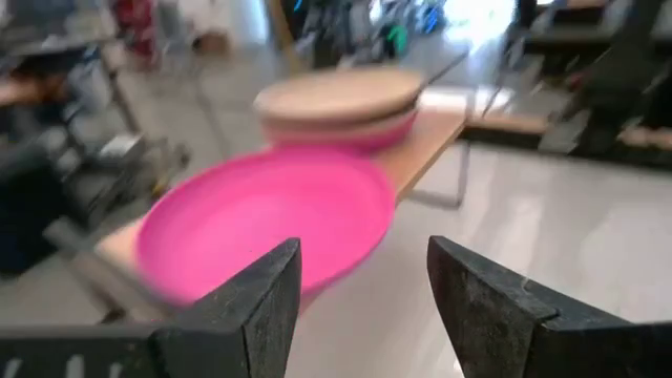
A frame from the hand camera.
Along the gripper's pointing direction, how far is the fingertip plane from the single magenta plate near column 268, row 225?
6.5 inches
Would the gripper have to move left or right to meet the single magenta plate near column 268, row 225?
left
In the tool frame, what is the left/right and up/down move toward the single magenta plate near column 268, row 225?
left: 2.8 inches and down: 2.7 inches
